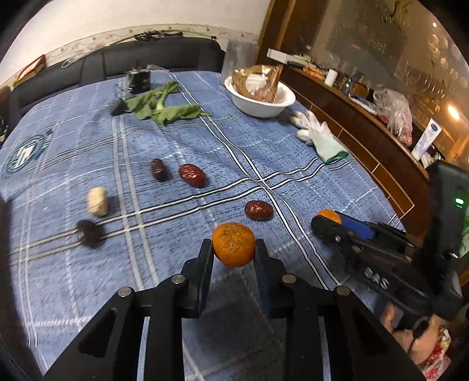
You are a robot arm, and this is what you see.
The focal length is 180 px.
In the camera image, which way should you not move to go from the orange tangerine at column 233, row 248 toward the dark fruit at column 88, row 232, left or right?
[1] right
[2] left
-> 1
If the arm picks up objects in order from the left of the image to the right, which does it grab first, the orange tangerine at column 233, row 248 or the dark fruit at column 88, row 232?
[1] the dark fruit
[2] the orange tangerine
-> 1
